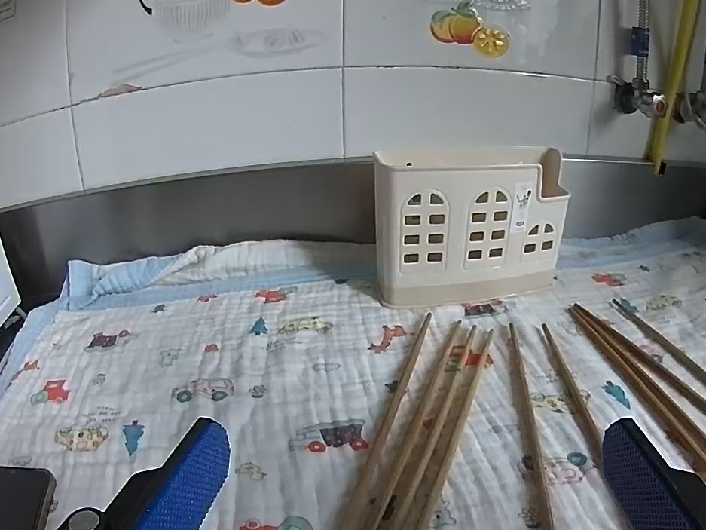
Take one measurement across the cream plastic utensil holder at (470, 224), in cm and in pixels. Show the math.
Physical size ≈ 15.5 cm
Edge pixels: (470, 149), (475, 301)
Apparent size = √((475 − 470)² + (301 − 149)²) = 152 px
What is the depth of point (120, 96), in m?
0.418
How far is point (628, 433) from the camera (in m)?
0.098
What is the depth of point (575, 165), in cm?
57.4
